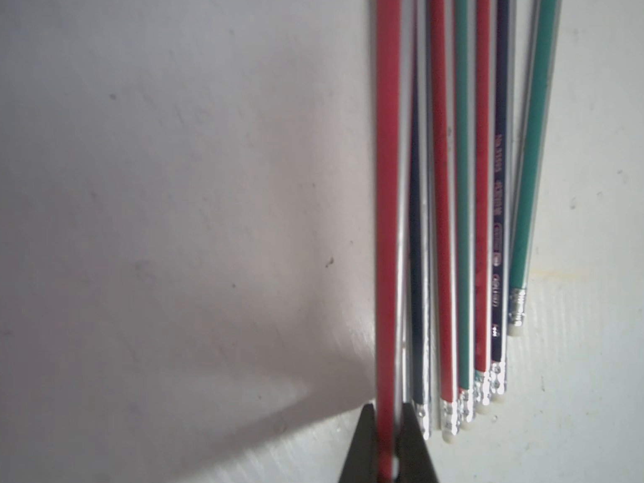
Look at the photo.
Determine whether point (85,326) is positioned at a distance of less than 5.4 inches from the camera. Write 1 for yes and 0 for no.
1
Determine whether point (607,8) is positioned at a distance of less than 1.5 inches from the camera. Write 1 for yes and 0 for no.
0
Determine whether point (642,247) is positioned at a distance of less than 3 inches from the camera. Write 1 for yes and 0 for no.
0
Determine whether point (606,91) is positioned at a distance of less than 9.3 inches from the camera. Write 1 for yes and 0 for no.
1
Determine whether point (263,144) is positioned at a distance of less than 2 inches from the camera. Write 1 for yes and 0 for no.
0
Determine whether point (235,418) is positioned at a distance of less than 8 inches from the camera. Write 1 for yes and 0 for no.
1
